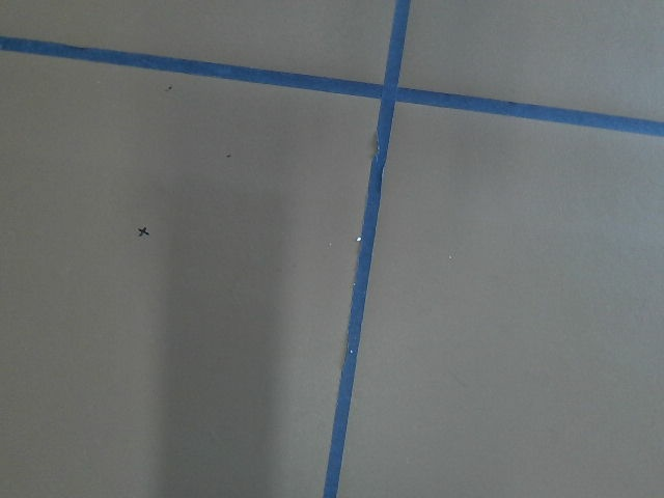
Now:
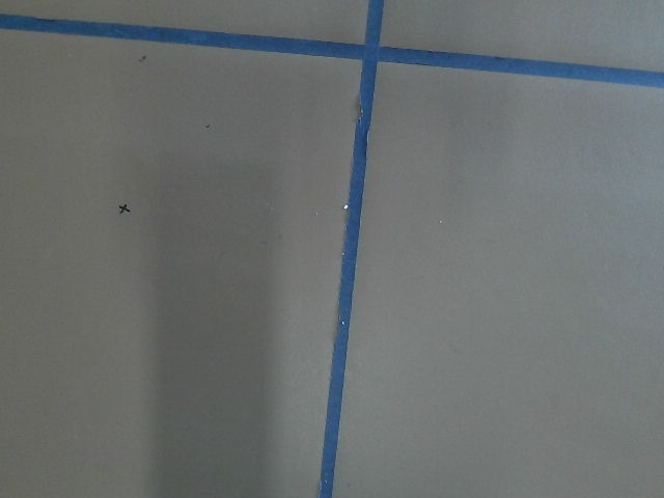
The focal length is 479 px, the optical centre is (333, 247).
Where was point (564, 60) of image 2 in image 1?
[576, 108]
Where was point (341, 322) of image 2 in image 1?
[350, 350]
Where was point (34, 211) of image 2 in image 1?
[56, 230]
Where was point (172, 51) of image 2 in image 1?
[198, 83]
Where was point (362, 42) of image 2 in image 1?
[381, 82]
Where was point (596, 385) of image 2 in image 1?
[595, 422]
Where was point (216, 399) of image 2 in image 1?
[224, 421]
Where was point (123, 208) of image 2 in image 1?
[143, 231]
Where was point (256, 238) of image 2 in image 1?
[271, 265]
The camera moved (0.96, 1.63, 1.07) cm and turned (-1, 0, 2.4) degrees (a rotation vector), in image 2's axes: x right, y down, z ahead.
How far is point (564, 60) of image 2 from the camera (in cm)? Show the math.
Match in image 1: (576, 108)
Lens distortion: small
Without the rotation = (576, 108) rotated by (1, 0, -2.4) degrees = (571, 89)
Disparity in y = 89 - 60 = 29 px
Pixels from centre = 89 - 247 = -158 px
Depth = (focal length × move down - pixels from centre × move ahead) / disparity = (479 × 1.63 - (-158) × 1.07) / 29 = (780.77 - (-169.06)) / 29 = 949.83 / 29 = 32.8 cm
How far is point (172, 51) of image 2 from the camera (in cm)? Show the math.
Match in image 1: (198, 83)
Lens distortion: small
Without the rotation = (198, 83) rotated by (1, 0, -2.4) degrees = (190, 79)
Disparity in y = 79 - 51 = 28 px
Pixels from centre = 79 - 247 = -168 px
Depth = (focal length × move down - pixels from centre × move ahead) / disparity = (479 × 1.63 - (-168) × 1.07) / 28 = (780.77 - (-179.76)) / 28 = 960.53 / 28 = 34.3 cm
